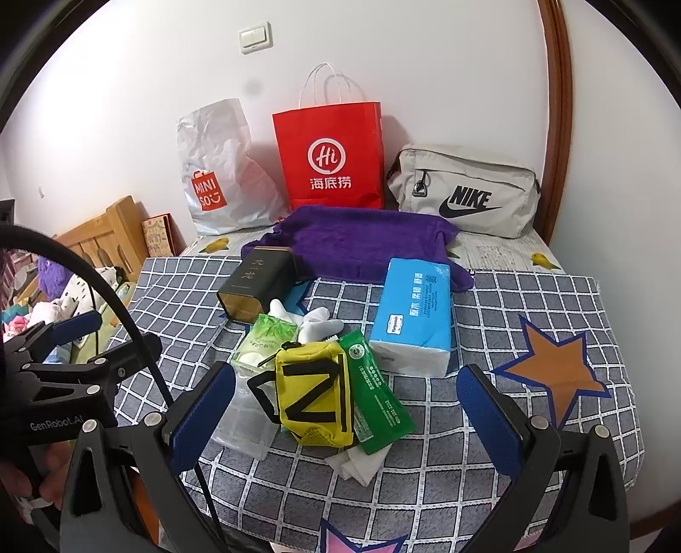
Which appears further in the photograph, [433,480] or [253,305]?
[253,305]

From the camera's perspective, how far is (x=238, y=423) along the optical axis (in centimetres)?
25.0

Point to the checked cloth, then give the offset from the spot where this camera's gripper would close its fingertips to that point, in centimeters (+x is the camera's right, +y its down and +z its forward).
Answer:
[490,306], offset (21.6, -1.0, 22.4)

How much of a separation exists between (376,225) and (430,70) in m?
0.432

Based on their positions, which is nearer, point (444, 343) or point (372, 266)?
point (444, 343)

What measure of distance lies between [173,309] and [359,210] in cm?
43.7

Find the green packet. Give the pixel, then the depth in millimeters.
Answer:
(376, 392), 245 millimeters

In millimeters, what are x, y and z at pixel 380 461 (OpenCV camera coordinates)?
(33, 163, 208)

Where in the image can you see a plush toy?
(52, 272)

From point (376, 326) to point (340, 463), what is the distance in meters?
0.150

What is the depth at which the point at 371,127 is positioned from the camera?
466 mm

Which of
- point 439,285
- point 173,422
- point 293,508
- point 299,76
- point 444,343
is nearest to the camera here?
point 173,422

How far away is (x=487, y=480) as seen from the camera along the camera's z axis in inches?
6.87

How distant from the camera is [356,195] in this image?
0.572 meters

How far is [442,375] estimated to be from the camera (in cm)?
27.5

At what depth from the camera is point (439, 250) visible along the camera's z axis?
1.406 ft

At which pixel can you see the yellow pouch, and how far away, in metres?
(315, 397), 0.235 metres

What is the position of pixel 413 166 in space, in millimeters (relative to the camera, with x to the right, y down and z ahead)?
(150, -271, 521)

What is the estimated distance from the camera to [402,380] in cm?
28.2

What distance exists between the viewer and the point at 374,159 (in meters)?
0.512

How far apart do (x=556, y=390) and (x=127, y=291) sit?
1.399 m
